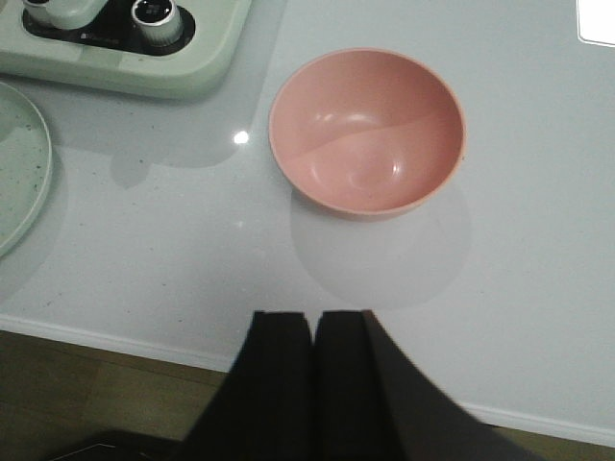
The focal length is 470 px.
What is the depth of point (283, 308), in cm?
33.5
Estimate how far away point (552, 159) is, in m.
0.38
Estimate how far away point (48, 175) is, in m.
0.35
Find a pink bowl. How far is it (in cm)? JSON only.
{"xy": [368, 132], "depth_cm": 36.6}
